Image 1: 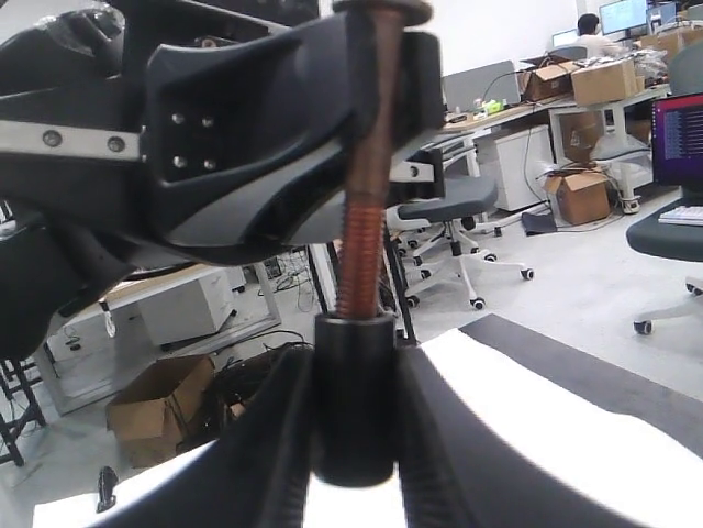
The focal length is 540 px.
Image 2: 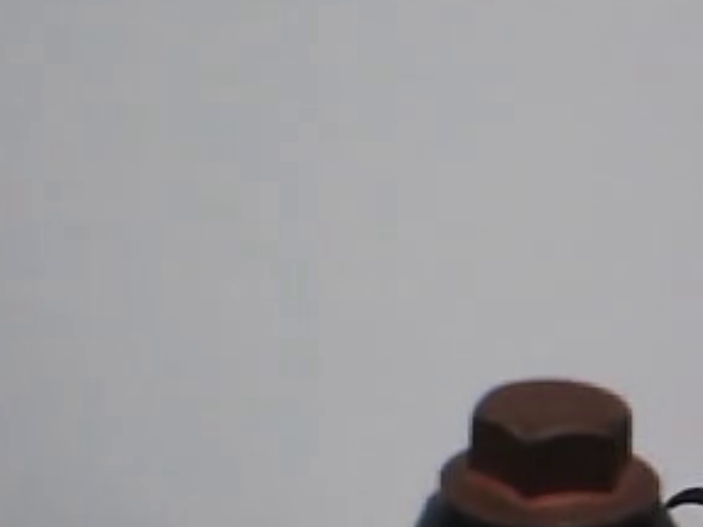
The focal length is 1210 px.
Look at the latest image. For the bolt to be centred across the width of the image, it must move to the left.
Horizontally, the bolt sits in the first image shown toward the left.
